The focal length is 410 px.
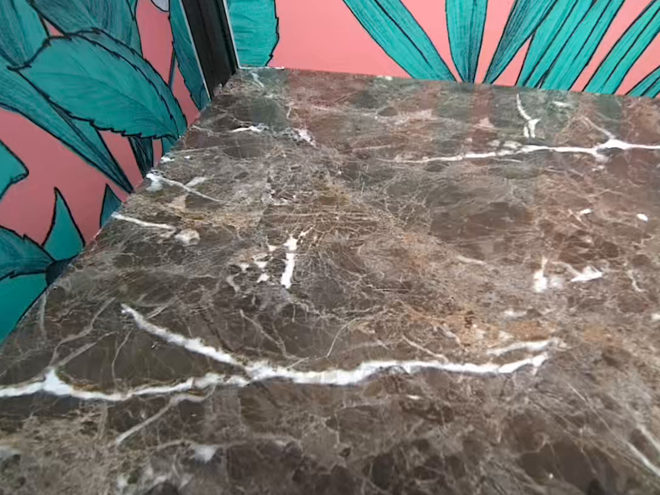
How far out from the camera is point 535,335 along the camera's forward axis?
0.665 ft

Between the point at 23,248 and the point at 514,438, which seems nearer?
the point at 514,438

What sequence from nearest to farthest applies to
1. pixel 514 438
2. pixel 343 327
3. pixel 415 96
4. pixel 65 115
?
pixel 514 438, pixel 343 327, pixel 65 115, pixel 415 96

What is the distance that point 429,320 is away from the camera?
21.6 centimetres

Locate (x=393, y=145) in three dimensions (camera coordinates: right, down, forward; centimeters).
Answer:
(5.4, -7.7, 33.4)

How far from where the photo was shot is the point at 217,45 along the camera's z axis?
467 mm

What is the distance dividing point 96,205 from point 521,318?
1.086 ft

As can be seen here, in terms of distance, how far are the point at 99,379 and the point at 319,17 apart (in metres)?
0.372

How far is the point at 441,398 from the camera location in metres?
0.185

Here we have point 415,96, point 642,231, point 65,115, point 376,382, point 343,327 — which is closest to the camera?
point 376,382

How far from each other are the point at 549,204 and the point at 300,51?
1.029ft

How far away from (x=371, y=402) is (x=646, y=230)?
211 millimetres

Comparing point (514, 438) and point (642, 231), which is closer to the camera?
point (514, 438)

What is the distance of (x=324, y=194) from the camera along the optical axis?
297 mm

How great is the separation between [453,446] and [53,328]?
215 millimetres

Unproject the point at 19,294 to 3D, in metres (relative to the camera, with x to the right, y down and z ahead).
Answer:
(-0.206, 0.031, 0.300)

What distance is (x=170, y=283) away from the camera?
25.2cm

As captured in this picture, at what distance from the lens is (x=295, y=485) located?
0.168 metres

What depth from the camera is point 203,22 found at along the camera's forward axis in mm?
453

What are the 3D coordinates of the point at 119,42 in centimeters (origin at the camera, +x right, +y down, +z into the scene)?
(-16.9, -15.6, 36.6)

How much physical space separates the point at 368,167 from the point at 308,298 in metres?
0.124

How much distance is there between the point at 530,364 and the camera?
19.2 centimetres

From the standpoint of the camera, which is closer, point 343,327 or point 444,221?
point 343,327
